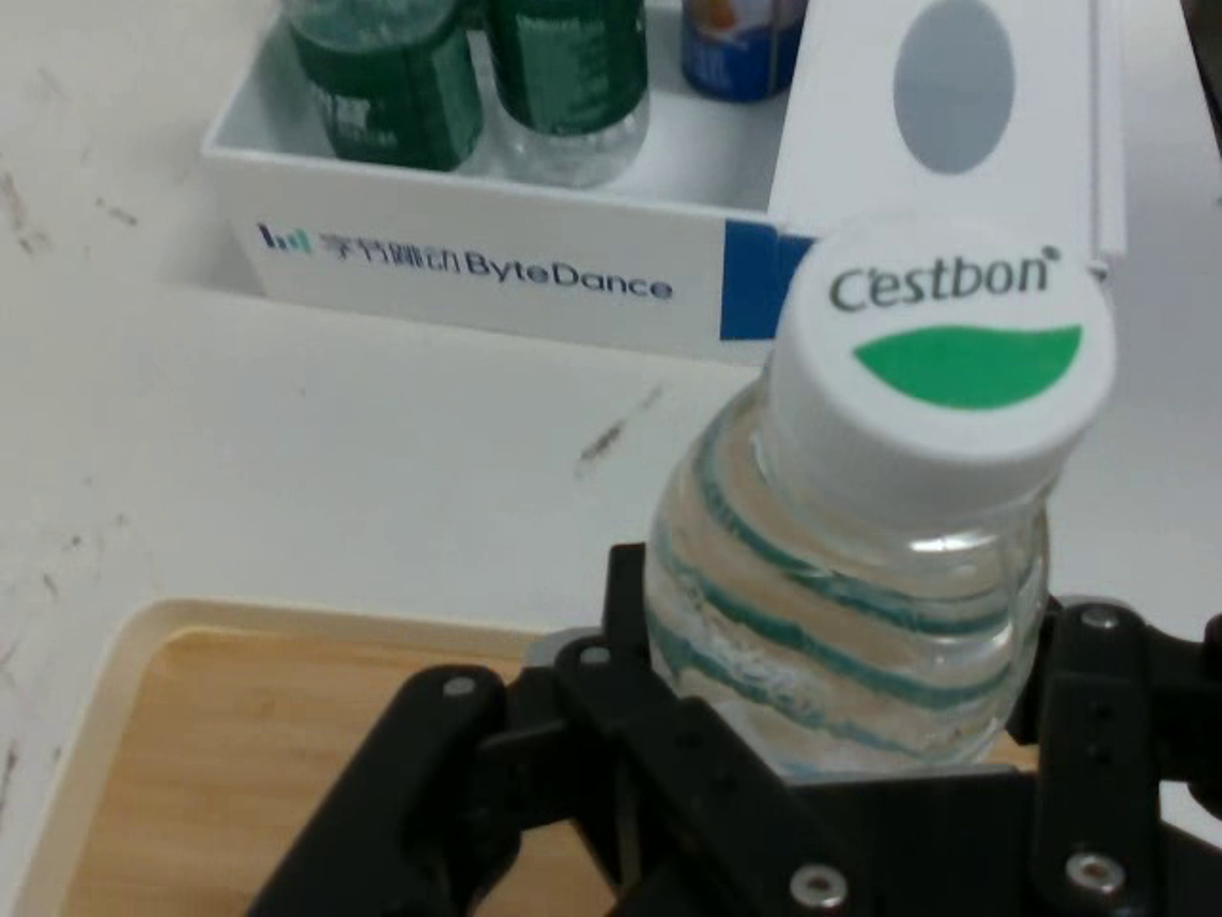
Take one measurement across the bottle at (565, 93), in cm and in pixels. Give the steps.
True span ≈ 5.7 cm
Endpoints: (499, 93), (646, 93)
Apparent span = 646 - 499 = 147 px
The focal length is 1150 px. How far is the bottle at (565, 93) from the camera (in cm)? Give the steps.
Distance = focal length · true span / apparent span = 1150 · 5.7 / 147 = 44.6 cm
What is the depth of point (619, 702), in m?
0.13
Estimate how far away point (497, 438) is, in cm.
41.7
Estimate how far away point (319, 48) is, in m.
0.38
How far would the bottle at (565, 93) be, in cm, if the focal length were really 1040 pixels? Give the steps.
Distance = focal length · true span / apparent span = 1040 · 5.7 / 147 = 40.3 cm
